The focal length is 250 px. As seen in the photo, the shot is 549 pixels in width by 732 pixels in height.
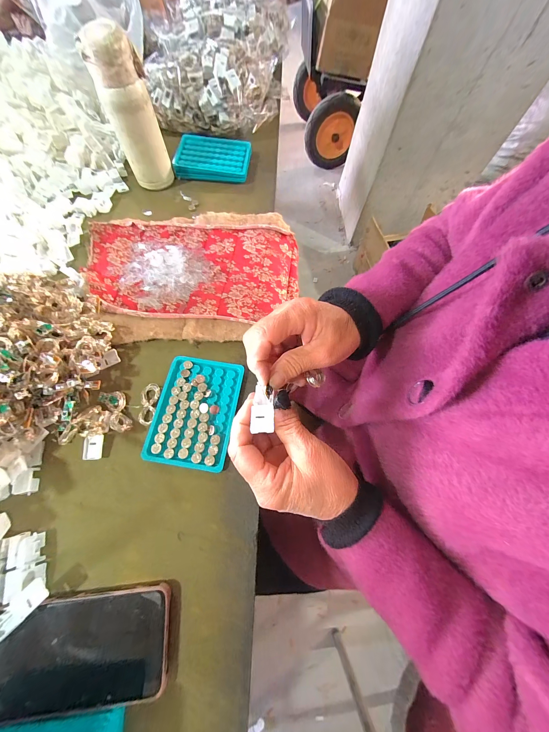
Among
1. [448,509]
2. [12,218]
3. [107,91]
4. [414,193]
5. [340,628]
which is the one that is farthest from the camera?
[414,193]

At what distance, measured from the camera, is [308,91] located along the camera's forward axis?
1626 millimetres

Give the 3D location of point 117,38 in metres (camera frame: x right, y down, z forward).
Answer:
(-0.192, -0.400, 0.305)

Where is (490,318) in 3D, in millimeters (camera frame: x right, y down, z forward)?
(136, -30, 157)

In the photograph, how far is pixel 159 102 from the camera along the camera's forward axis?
0.472m

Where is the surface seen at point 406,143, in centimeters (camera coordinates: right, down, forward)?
(48.1, -81.0, 90.9)

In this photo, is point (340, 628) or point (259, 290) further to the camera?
point (340, 628)

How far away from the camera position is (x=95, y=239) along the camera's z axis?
399 mm

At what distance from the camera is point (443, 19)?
652 millimetres

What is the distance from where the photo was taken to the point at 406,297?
0.271m

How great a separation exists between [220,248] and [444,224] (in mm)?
307

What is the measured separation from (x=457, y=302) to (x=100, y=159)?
0.618 m

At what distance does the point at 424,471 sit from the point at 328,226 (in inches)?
57.98

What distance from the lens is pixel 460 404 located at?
8.08 inches

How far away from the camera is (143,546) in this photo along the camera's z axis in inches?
10.18

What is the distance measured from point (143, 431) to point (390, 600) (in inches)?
11.39

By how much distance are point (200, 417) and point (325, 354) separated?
0.169 metres

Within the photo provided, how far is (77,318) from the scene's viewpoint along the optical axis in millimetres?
328

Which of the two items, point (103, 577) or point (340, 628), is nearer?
point (103, 577)

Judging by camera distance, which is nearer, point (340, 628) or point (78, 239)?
point (78, 239)

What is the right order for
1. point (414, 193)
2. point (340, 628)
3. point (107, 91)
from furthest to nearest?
point (414, 193) > point (340, 628) > point (107, 91)

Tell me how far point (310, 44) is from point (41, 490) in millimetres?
1904

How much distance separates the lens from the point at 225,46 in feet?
1.415
